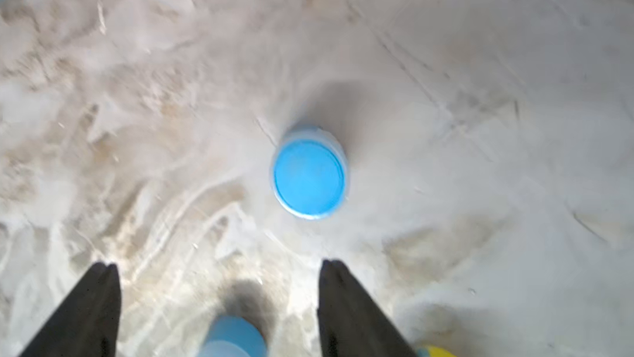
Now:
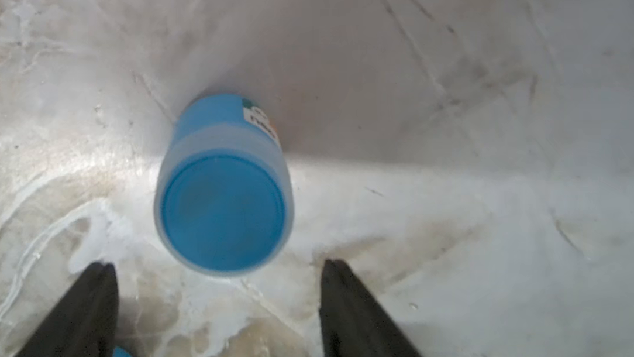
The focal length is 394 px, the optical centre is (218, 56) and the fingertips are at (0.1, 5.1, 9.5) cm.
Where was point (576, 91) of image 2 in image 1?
[551, 109]
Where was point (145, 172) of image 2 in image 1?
[261, 181]
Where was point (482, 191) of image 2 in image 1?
[502, 189]
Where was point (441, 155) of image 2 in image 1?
[462, 162]
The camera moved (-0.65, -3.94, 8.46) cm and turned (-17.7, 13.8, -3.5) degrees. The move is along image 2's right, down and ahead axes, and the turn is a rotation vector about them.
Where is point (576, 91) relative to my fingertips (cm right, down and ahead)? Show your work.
Match in image 1: (551, 109)
Lens distortion: small
Corrected for the turn = (551, 109) rotated by (17.7, -13.8, 3.5) degrees = (414, 2)
Parallax in x = 414 - 576 = -162 px
Pixels from centre = 414 - 218 = 196 px
Depth = (focal length × move right - pixels from centre × move ahead) / parallax = (394 × (-0.65) - 196 × 8.46) / (-162) = (-256.1 - 1658.16) / (-162) = -1914.26 / (-162) = 11.8 cm
Right of the camera = (x - centre x) × depth / focal length = (576 - 218) × 11.8 / 394 = 10.7 cm
Down from the camera = (y - centre y) × depth / focal length = (91 - 56) × 11.8 / 394 = 1.0 cm
From the fingertips = (right, down, depth) - fingertips = (10.7, 1.0, 11.8) - (0.1, 5.1, 9.5) = (10.6, -4.1, 2.3) cm
Between the fingers? no
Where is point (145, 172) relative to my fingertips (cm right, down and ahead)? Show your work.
Match in image 1: (261, 181)
Lens distortion: small
Corrected for the turn = (261, 181) rotated by (17.7, -13.8, 3.5) degrees = (161, 55)
Parallax in y = 55 - 172 = -117 px
Pixels from centre = 55 - 56 = -1 px
Depth = (focal length × move down - pixels from centre × move ahead) / parallax = (394 × (-3.94) - (-1) × 8.46) / (-117) = (-1552.36 - (-8.46)) / (-117) = -1543.9 / (-117) = 13.2 cm
Right of the camera ≈ -2.4 cm
Down from the camera ≈ 3.6 cm
From the fingertips = (right, down, depth) - fingertips = (-2.4, 3.6, 13.2) - (0.1, 5.1, 9.5) = (-2.5, -1.5, 3.7) cm
Between the fingers? no
